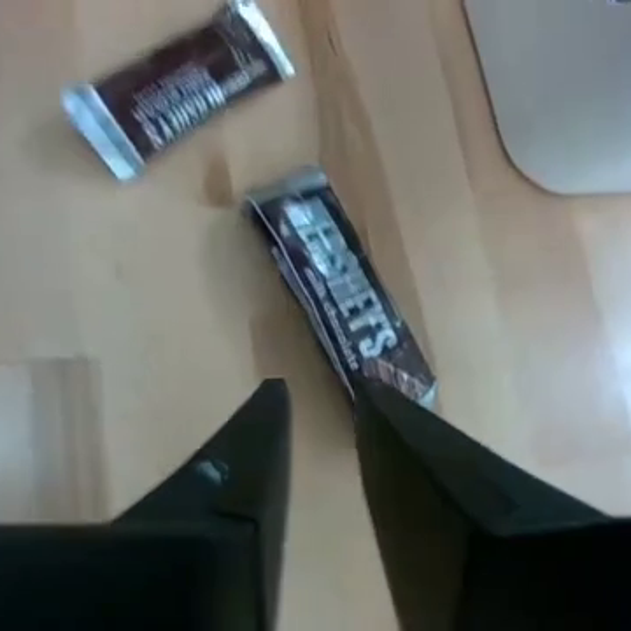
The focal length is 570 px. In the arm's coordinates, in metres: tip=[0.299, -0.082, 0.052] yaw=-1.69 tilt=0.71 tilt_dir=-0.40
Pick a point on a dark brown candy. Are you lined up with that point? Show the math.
Dark brown candy: at (346, 290)
Where the gripper would land, going straight down: (271, 438)
Error right in the image: about 0.019 m
Error up in the image: about 0.042 m
Image right, in the arm's axes = (cos(yaw), sin(yaw)) = (cos(-1.69), sin(-1.69)) = (-0.119, -0.993)
Image up, in the arm's axes = (-sin(yaw), cos(yaw)) = (0.993, -0.119)
Move = error right * image right + error up * image up = 0.019 * (-0.119, -0.993) + 0.042 * (0.993, -0.119) = (0.039, -0.024) m
Target = tip + move = (0.299, -0.082) + (0.039, -0.024) = (0.338, -0.106) m
Length of the move = sqrt(0.039^2 + (-0.024)^2) = 0.046 m
Lined up (within 0.02 m)? 0.046 >= 0.02, so no
